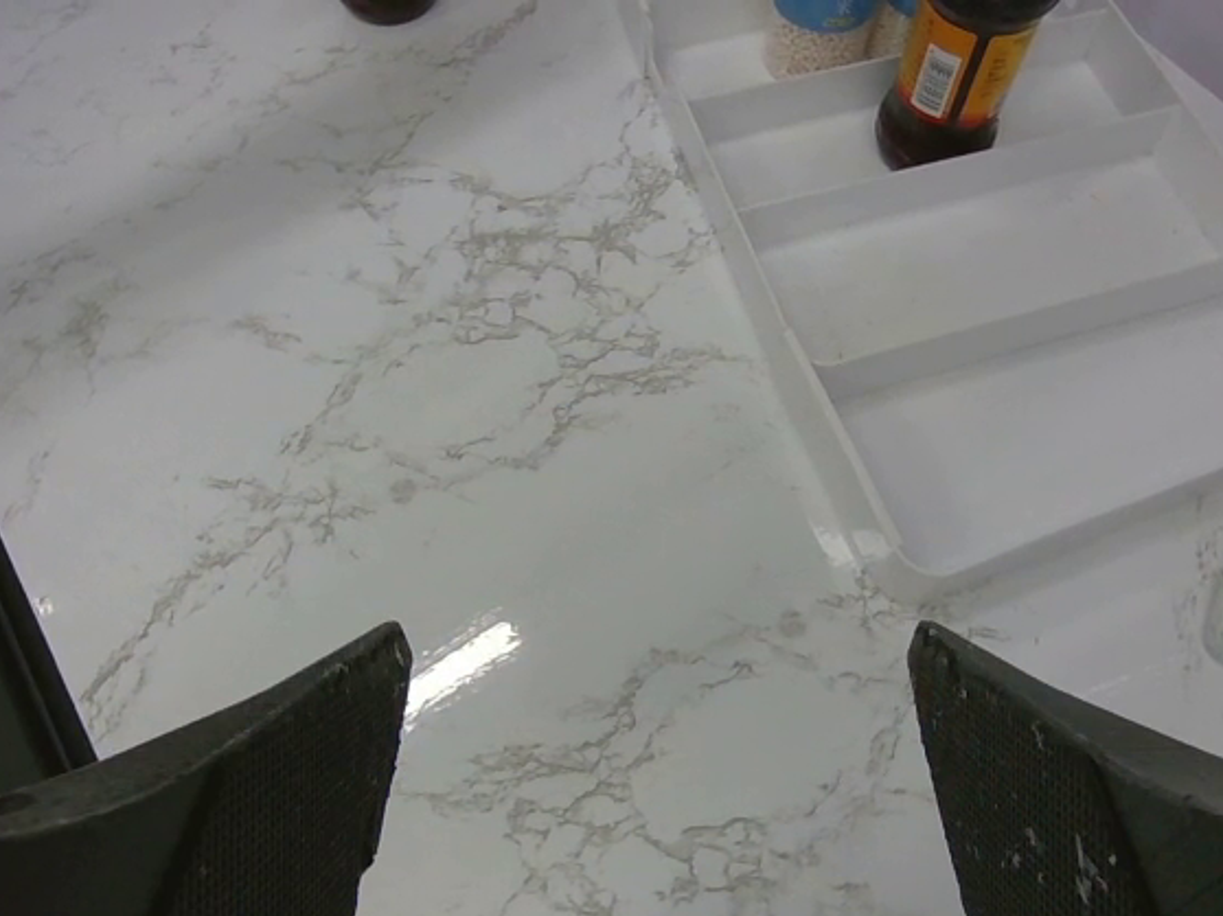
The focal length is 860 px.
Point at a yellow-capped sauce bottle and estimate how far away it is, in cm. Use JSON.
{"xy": [965, 49], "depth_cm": 40.2}
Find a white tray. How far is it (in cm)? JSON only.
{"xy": [1033, 340], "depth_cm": 43.6}
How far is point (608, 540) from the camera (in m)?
0.403
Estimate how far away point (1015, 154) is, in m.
0.461
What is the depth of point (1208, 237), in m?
0.469
